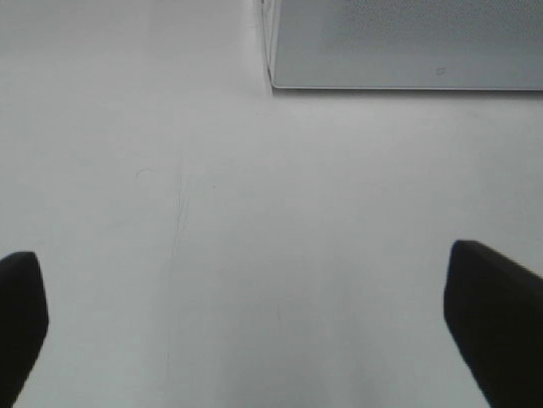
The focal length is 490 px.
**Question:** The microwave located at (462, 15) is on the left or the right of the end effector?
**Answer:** right

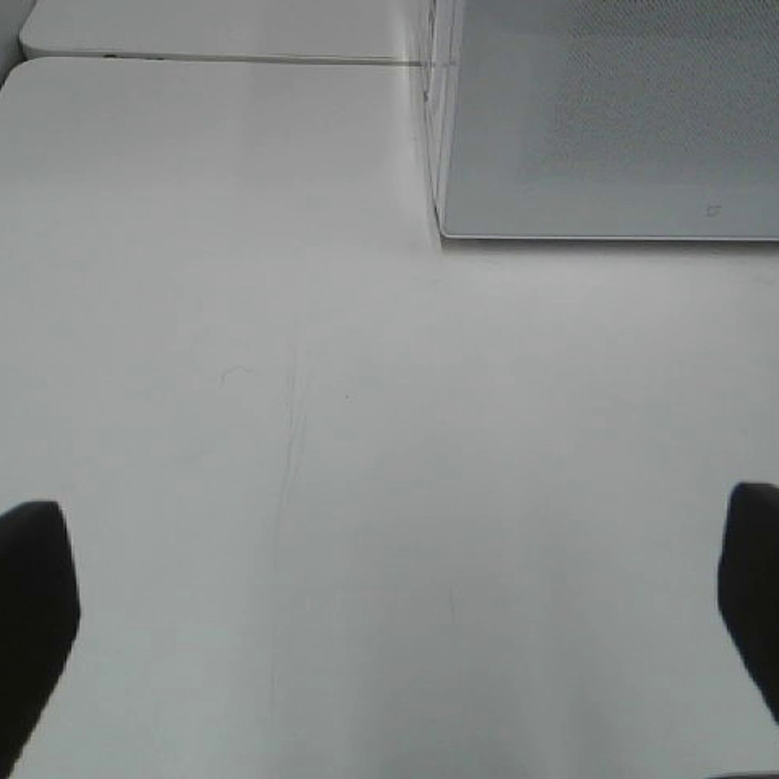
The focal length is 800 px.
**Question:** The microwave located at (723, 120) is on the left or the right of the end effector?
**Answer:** right

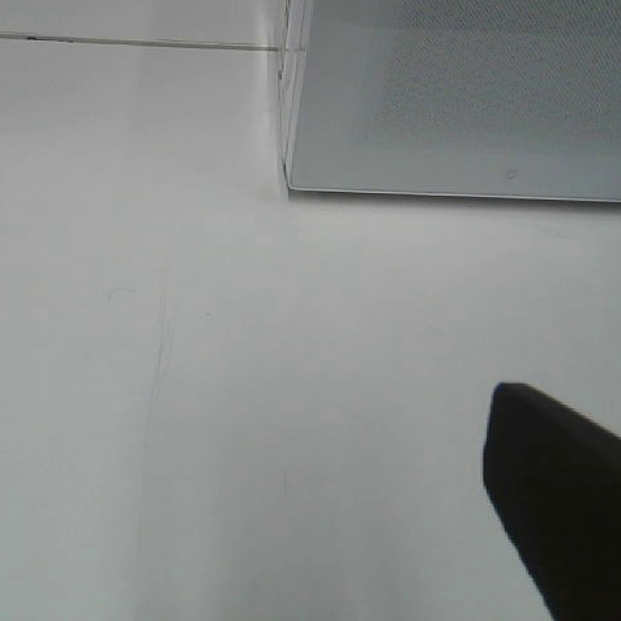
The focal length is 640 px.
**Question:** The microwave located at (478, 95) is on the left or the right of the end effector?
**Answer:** right

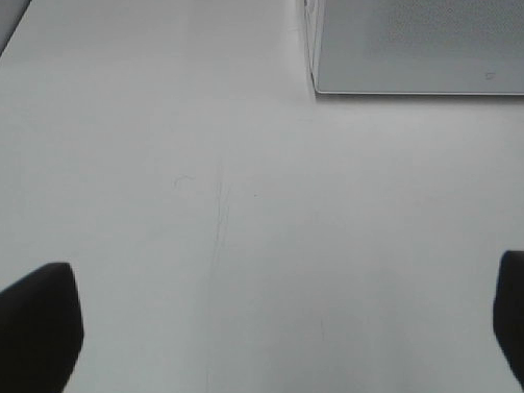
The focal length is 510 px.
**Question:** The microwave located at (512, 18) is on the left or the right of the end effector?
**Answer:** right

